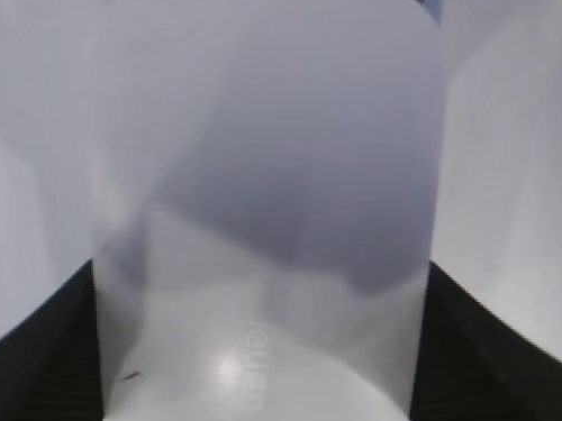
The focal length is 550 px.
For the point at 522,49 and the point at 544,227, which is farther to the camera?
the point at 544,227

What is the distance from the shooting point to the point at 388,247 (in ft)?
0.325

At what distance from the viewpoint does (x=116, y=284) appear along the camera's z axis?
0.322 ft

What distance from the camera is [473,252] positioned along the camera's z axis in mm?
175

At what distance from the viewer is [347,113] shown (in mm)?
91

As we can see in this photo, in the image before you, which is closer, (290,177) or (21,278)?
(290,177)

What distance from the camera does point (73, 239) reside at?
16.8 cm

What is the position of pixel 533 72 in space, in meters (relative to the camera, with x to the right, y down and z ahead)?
(0.069, -0.038, 0.153)

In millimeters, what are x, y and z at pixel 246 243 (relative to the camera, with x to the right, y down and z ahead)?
(-6, 6, 97)

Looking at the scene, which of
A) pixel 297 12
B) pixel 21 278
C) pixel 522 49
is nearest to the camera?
pixel 297 12

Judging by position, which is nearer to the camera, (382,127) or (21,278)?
(382,127)

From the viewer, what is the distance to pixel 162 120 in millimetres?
90

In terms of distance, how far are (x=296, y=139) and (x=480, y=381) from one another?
4.5 centimetres

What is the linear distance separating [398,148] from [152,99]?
4.2 centimetres

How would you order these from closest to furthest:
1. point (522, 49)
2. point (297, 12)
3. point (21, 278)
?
point (297, 12) < point (522, 49) < point (21, 278)

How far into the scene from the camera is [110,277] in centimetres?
10.0

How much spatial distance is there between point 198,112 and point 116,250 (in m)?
0.029

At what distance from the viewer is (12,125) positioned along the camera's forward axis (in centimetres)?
15.3

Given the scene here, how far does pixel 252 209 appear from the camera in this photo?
95mm

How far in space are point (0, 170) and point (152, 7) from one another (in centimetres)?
9.8

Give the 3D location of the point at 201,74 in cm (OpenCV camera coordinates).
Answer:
(-1.3, -2.2, 8.8)

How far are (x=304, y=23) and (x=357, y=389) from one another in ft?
0.224

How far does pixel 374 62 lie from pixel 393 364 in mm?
57
